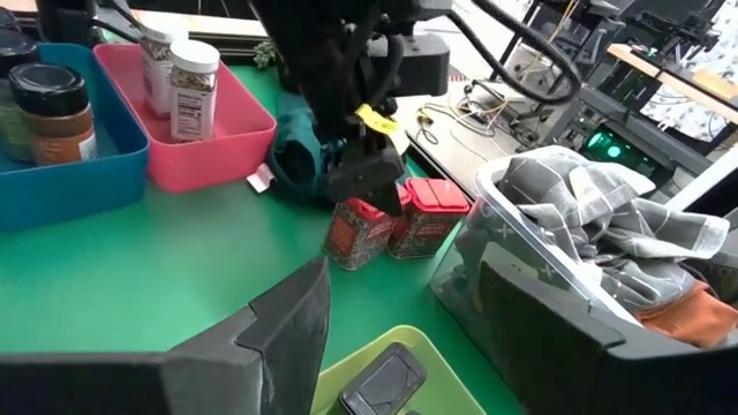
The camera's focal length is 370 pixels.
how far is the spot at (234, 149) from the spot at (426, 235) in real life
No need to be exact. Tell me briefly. Looks like 22 centimeters.
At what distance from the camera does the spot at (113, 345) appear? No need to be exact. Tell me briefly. Looks like 27 centimeters.
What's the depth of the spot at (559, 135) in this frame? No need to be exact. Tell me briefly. Depth: 290 centimeters.
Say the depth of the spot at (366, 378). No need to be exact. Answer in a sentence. The depth is 22 centimeters.
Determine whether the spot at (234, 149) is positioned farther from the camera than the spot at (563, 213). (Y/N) Y
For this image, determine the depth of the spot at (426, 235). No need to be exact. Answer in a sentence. That's 40 centimeters.
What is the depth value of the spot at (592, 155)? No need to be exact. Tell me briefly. Somewhere near 247 centimeters.
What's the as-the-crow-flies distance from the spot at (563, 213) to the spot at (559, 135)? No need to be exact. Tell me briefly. Roughly 298 centimeters in a straight line.
